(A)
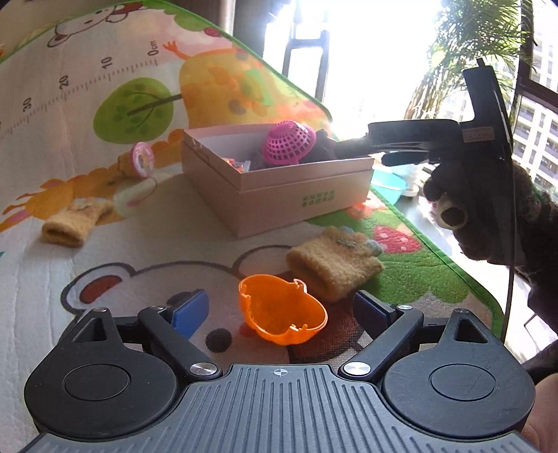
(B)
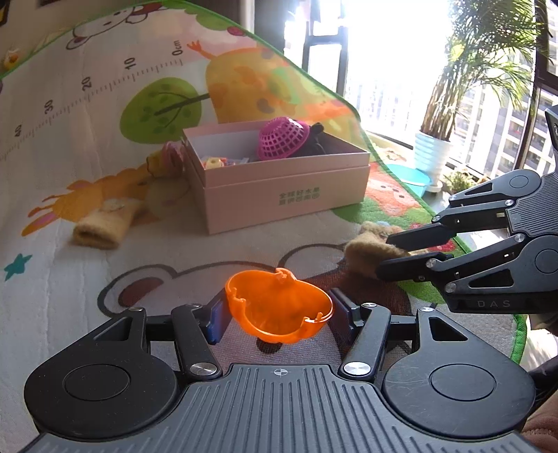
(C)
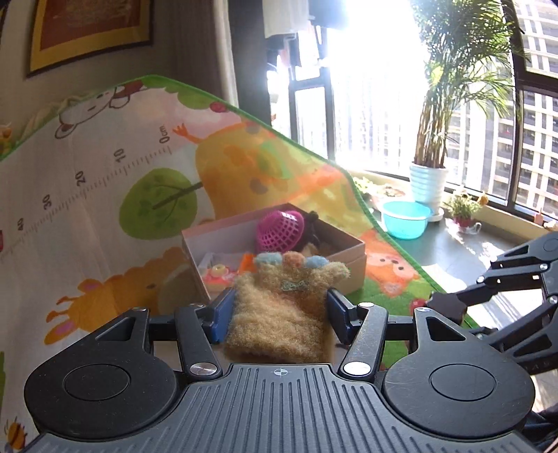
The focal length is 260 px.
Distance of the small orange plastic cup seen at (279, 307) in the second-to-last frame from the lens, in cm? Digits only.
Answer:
13.8
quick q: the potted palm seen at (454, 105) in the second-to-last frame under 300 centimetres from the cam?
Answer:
yes
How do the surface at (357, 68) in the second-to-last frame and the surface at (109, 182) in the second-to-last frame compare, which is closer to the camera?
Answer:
surface at (109, 182) in the second-to-last frame
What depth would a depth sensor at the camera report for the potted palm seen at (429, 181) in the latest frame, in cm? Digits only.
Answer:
154.3
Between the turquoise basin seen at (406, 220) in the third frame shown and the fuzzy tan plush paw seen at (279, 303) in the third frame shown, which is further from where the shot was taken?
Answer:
turquoise basin
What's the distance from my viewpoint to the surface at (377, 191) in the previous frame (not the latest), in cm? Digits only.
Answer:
36.4
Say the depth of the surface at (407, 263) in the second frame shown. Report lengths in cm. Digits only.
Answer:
16.0
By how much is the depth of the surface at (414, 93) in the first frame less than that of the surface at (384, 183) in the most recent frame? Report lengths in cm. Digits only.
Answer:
68.3
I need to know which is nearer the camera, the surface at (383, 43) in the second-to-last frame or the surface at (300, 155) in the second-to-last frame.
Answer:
surface at (300, 155) in the second-to-last frame
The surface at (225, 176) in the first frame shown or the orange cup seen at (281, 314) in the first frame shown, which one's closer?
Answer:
orange cup seen at (281, 314) in the first frame shown
